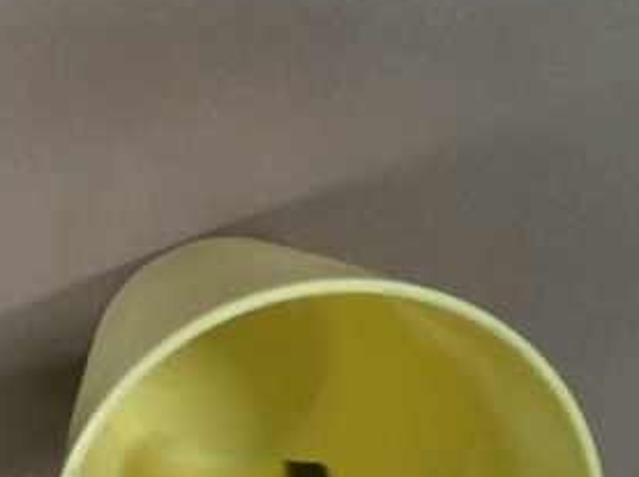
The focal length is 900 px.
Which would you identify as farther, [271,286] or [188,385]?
[188,385]

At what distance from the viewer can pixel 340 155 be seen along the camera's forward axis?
7.75 inches

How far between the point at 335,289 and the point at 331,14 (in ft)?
0.322

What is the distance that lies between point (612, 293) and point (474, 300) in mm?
34

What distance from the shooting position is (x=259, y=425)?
0.197 metres

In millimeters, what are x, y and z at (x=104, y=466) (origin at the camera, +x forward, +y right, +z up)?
(169, -41, -44)

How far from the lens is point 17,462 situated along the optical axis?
187 millimetres

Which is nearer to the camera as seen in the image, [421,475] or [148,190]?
[421,475]

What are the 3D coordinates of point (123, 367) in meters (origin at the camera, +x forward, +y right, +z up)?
(0.109, -0.024, -0.016)

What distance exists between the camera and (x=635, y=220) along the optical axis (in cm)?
22.0

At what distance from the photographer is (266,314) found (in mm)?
194

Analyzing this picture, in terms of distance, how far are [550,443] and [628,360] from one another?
9.6cm

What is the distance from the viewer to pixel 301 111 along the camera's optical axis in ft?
0.632

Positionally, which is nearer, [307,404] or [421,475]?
[421,475]

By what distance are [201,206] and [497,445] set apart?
0.255ft

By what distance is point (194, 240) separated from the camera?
19.0 centimetres

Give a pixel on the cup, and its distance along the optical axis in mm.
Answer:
(344, 397), 191 mm

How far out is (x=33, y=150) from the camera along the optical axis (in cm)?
17.8
